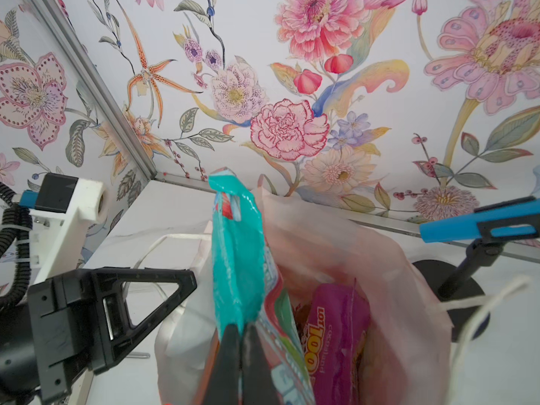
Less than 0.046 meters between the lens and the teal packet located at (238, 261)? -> No.
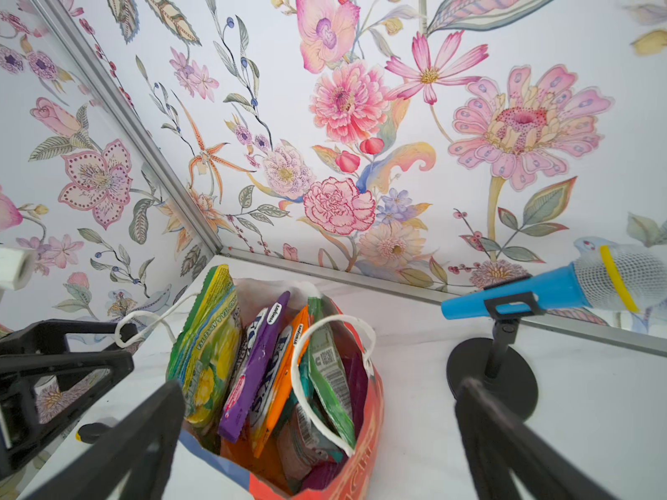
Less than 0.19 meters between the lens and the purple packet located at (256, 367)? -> No.
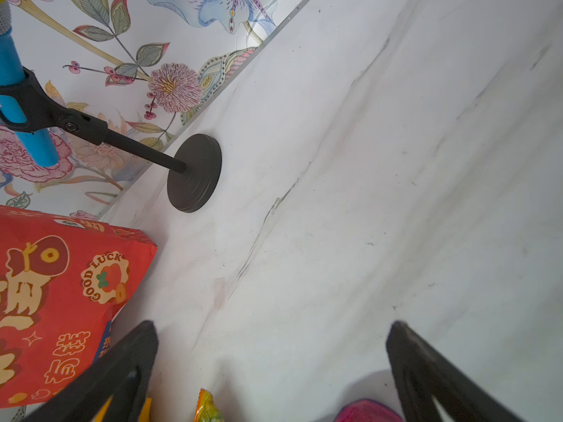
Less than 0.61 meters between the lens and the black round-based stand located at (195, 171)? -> Yes.
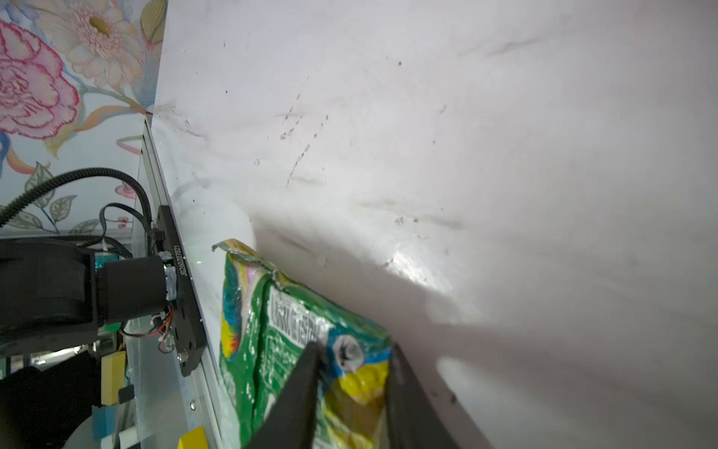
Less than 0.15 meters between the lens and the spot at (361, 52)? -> Yes.
